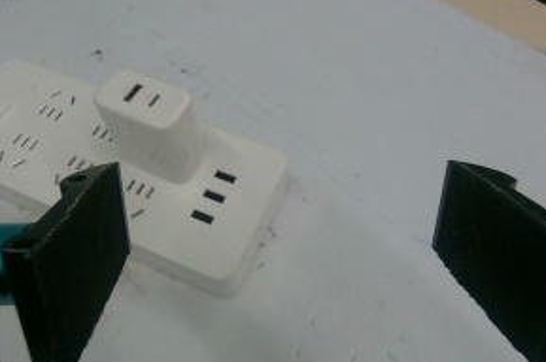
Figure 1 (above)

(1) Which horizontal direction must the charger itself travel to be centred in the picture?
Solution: right
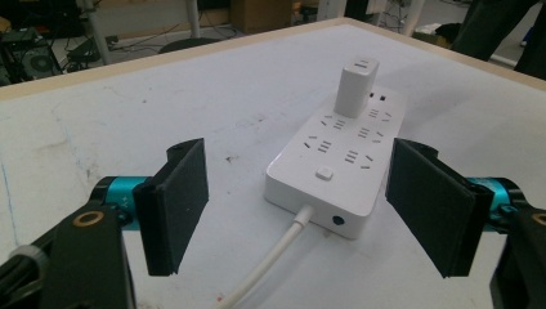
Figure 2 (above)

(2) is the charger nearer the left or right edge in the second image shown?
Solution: right
